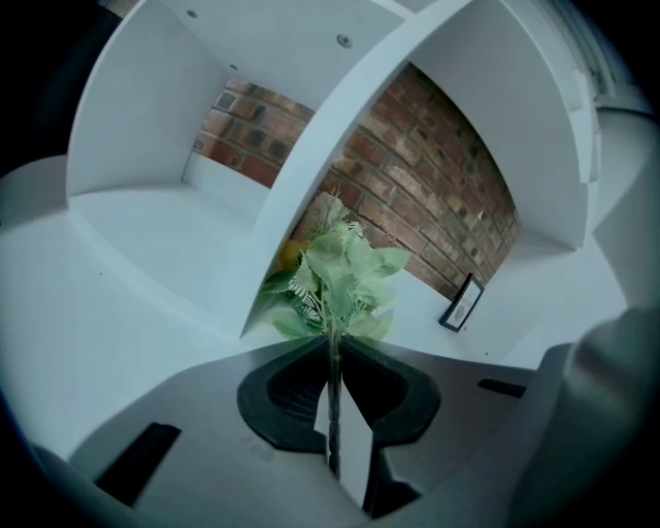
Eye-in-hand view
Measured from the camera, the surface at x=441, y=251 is 43.3 cm away.
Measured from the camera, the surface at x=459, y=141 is 29.3 cm away.
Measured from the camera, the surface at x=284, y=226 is 7.0 cm away.
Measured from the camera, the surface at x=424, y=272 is 45.8 cm away.
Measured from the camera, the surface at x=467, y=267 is 47.6 cm away.
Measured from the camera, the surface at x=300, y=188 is 6.3 cm away.
